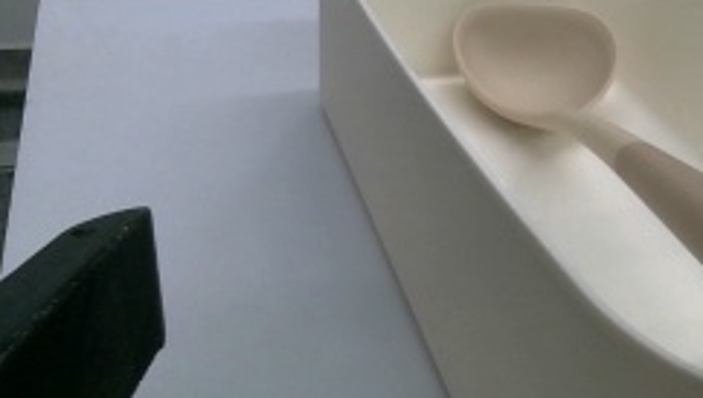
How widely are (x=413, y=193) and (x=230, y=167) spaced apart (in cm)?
11.8

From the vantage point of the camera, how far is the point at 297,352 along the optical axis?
0.692 feet

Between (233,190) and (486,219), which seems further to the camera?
(233,190)

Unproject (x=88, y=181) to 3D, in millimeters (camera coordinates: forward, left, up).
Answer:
(266, 110, 7)

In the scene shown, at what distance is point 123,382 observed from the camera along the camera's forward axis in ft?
0.28

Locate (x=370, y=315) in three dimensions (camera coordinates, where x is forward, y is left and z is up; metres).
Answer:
(0.226, -0.007, -0.041)

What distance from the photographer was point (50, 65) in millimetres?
332

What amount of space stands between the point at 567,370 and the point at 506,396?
0.03m

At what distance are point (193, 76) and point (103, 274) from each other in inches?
10.78

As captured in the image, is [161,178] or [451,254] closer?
[451,254]

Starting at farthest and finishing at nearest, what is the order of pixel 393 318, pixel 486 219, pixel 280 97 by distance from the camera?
pixel 280 97 → pixel 393 318 → pixel 486 219

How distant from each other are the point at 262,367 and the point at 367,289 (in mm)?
50

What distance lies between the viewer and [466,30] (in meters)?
0.33

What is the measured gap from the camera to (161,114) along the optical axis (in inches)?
12.13

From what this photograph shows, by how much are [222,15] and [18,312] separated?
14.04 inches

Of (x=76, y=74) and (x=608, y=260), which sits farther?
(x=76, y=74)

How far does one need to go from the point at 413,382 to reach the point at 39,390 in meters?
0.15

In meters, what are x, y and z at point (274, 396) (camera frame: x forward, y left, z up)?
(0.198, 0.024, -0.062)

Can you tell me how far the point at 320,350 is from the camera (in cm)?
21.2

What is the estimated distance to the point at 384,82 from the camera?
19.2cm

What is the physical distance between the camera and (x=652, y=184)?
0.17 meters

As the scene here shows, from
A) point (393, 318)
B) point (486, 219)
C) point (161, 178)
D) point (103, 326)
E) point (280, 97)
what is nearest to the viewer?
point (103, 326)

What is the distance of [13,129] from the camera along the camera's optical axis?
127.0 cm
